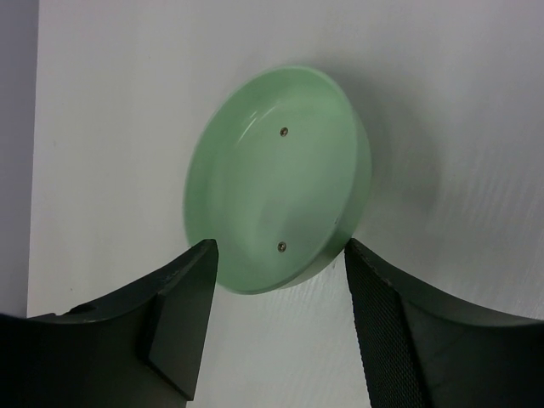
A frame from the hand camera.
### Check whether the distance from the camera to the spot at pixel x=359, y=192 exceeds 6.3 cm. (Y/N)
Y

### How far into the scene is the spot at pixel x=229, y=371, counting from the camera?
roughly 23.7 cm

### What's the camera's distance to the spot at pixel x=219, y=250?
roughly 18.8 cm

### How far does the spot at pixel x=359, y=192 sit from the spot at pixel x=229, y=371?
roughly 17.5 cm

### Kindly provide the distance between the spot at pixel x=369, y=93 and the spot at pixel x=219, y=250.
roughly 11.5 cm

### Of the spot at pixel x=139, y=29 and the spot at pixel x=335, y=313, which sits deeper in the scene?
the spot at pixel x=139, y=29

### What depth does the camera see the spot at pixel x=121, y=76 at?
roughly 27.0 cm

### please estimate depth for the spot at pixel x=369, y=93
roughly 16.7 cm

